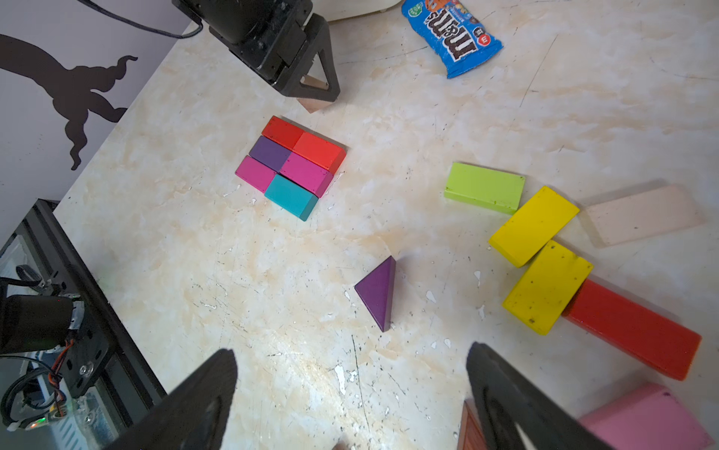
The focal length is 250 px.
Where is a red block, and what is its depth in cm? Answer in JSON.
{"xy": [642, 333], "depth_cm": 16.4}
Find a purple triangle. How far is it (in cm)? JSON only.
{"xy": [375, 288], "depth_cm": 21.3}
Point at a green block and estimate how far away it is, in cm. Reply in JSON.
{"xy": [480, 186], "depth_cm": 22.5}
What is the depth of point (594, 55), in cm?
24.3
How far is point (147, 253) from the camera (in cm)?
35.5
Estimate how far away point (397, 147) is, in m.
0.28
